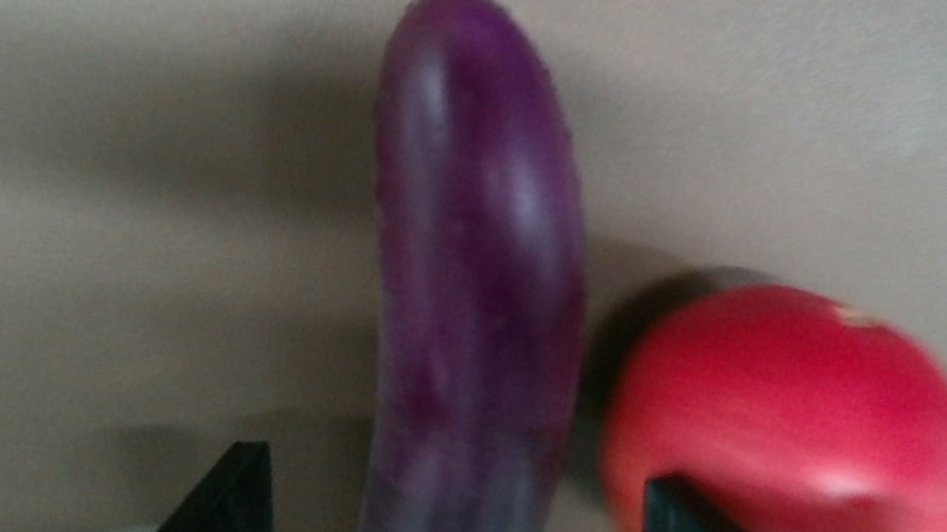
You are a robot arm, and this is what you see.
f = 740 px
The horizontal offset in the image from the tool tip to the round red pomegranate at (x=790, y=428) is 6.1 centimetres right.
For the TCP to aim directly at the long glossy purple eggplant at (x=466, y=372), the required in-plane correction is 0.3 centimetres right and 3.4 centimetres up.
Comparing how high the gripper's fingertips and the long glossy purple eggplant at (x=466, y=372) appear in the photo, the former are lower.
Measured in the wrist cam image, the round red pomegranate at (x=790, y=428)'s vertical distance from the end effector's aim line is 2.2 centimetres up.
